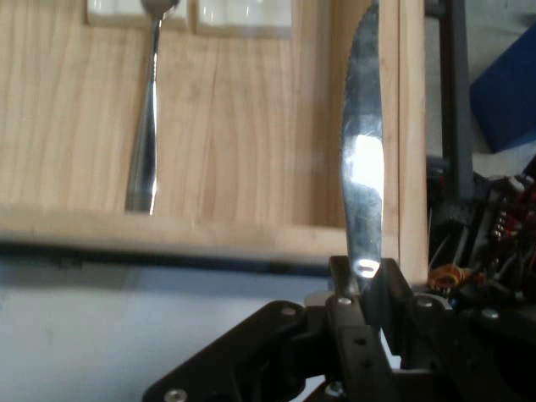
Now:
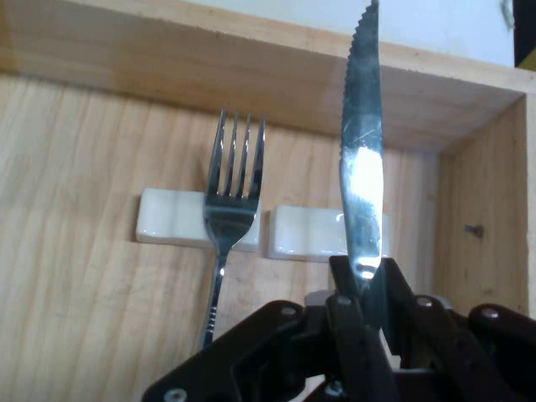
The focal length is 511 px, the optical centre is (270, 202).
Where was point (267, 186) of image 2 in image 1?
out of view
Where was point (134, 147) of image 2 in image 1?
out of view
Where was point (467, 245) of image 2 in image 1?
[350, 8]
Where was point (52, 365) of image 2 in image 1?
[33, 114]
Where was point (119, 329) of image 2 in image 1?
[83, 88]
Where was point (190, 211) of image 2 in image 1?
out of view
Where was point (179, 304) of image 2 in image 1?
[128, 69]
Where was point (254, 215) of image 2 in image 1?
out of view
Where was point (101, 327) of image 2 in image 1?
[68, 87]
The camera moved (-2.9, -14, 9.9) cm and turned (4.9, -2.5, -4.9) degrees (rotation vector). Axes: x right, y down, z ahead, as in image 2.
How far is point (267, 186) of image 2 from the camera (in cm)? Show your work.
Same point in image 1: out of view, so can't triangulate
Depth by eye ≈ 34.8 cm
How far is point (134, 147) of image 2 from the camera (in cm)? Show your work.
Same point in image 1: out of view, so can't triangulate
Depth by eye ≈ 34.7 cm
